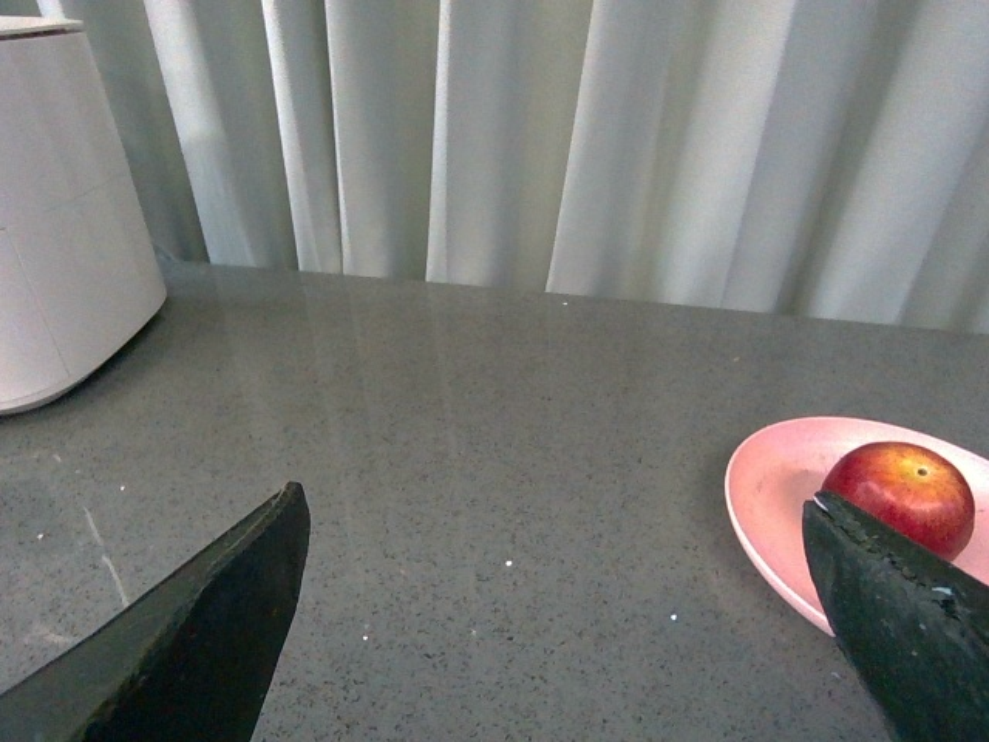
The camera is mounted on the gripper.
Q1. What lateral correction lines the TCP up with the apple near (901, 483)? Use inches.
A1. right by 9.2 inches

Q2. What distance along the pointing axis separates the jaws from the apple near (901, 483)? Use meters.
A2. 0.205 meters

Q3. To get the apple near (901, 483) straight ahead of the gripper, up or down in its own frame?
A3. down

